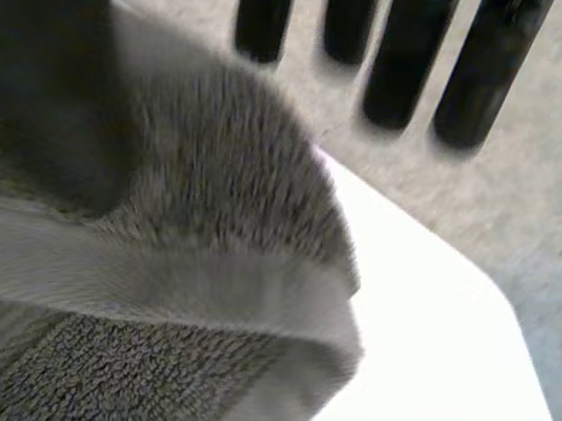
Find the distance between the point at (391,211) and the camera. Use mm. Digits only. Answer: 569
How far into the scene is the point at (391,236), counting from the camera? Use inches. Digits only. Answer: 20.6
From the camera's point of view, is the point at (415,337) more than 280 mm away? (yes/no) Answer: yes
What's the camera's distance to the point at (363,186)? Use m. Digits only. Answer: 0.573
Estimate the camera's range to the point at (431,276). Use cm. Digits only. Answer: 51.2
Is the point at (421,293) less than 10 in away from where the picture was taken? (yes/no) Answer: no
